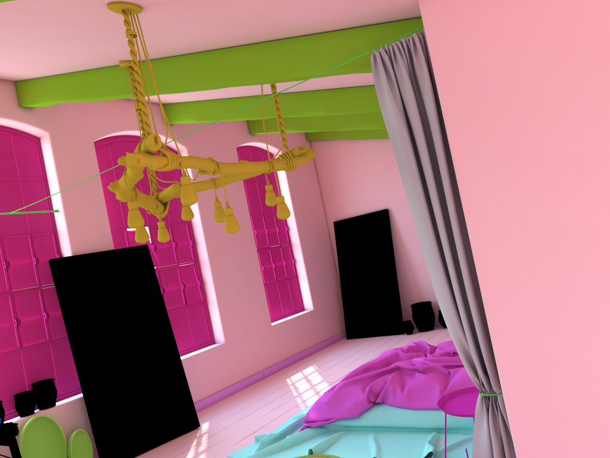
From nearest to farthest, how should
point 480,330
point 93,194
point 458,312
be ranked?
point 480,330, point 458,312, point 93,194

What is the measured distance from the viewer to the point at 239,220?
8.18 metres

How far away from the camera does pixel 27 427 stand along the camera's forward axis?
16.3 ft

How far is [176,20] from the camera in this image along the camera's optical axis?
3.31 metres

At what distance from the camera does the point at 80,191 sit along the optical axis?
19.8ft

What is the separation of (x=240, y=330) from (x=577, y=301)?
19.0ft

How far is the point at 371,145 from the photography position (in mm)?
9631

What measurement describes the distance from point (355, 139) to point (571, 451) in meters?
7.76

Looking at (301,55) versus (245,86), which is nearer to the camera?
(301,55)

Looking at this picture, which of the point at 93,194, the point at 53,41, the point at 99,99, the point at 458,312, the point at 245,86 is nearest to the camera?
the point at 458,312

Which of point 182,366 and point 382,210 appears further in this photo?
point 382,210

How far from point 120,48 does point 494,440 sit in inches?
147

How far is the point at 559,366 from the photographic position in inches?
102

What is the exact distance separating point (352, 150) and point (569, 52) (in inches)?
293

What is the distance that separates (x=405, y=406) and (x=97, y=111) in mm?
4875

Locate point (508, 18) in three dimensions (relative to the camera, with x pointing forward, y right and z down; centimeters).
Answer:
(257, 99, -105)

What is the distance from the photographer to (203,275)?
24.9 ft

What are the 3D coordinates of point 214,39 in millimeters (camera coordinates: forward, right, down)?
(3759, -646, -1389)

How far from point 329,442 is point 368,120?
15.0 feet

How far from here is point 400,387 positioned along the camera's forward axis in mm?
4807

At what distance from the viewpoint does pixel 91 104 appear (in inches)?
251

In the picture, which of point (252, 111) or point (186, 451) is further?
point (252, 111)

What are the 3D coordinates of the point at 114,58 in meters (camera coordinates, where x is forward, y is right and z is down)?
(4.44, -1.60, -1.48)
